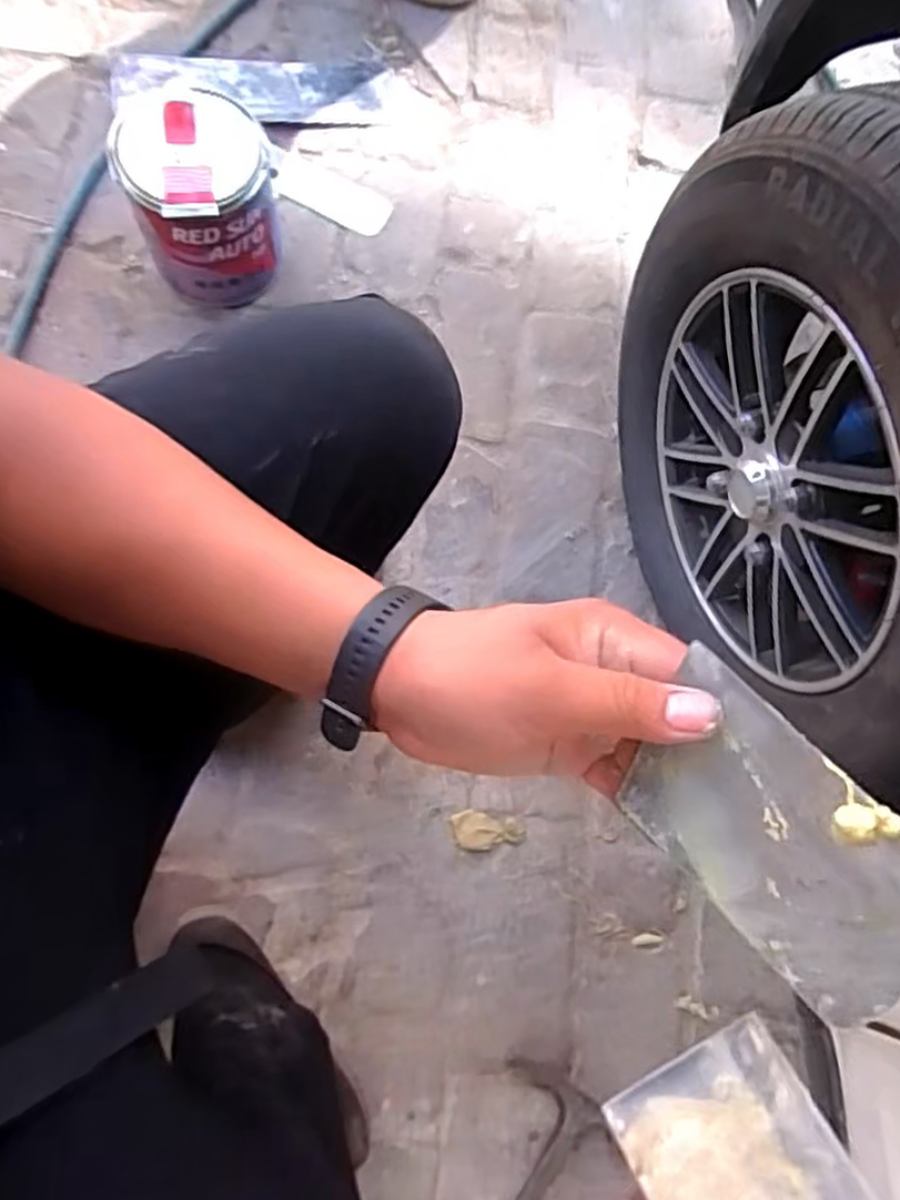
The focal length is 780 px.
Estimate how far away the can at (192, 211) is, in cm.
86.8
